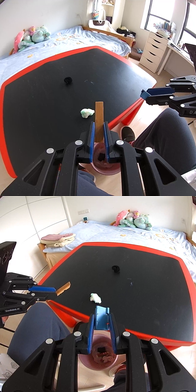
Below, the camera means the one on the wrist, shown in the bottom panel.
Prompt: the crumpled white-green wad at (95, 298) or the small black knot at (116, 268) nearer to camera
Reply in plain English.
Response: Of the crumpled white-green wad at (95, 298) and the small black knot at (116, 268), the shallower in depth is the crumpled white-green wad.

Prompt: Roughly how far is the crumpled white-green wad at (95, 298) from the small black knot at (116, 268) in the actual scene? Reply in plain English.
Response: As the crow flies, the crumpled white-green wad at (95, 298) to the small black knot at (116, 268) is 14.9 cm.

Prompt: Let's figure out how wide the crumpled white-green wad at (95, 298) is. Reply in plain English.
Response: Side to side, the width of the crumpled white-green wad at (95, 298) is about 3.2 cm.

